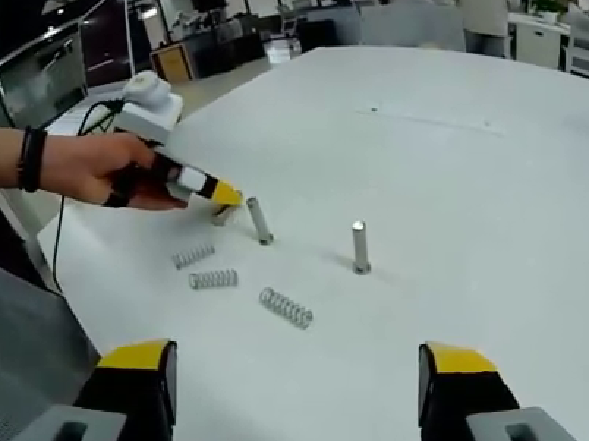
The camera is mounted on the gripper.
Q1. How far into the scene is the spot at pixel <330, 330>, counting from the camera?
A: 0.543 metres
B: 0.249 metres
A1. B

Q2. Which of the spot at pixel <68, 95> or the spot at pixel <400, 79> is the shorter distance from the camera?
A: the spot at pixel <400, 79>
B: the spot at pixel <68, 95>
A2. A

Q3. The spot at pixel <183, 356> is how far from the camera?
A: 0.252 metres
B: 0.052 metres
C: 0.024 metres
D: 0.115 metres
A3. A

